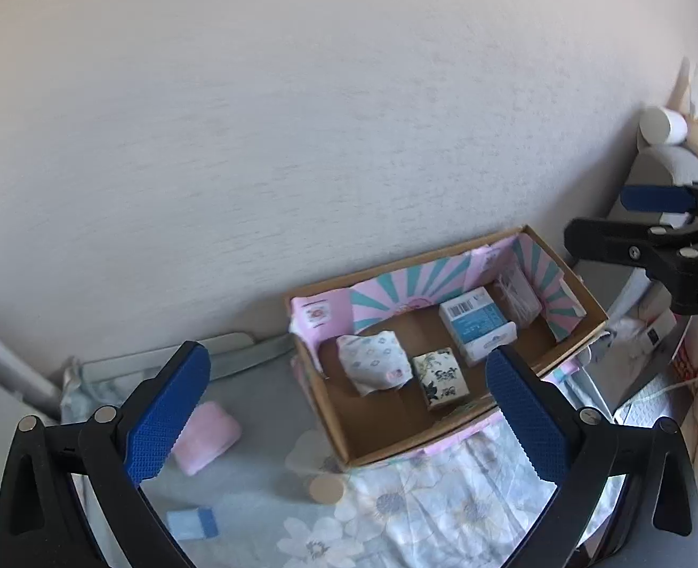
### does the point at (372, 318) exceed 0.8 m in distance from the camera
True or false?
false

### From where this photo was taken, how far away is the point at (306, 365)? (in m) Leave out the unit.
0.286

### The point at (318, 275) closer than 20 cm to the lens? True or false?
false

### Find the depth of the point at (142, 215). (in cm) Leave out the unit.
22.5

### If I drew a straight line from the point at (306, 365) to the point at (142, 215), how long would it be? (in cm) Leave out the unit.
18.9

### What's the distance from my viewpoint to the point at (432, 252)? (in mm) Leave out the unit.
364

